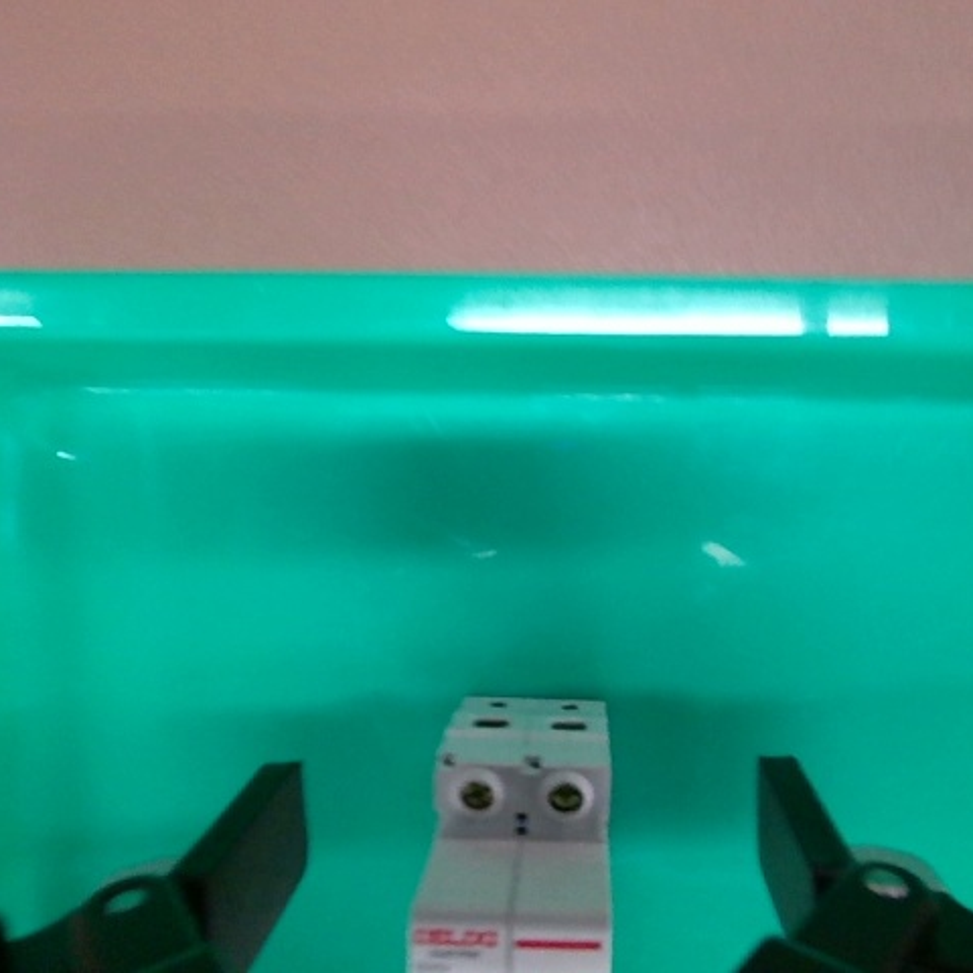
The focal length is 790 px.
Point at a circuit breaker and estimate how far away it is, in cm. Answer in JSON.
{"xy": [519, 854], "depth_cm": 15.4}
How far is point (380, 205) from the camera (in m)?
0.191
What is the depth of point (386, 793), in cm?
20.6
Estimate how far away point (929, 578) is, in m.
0.199
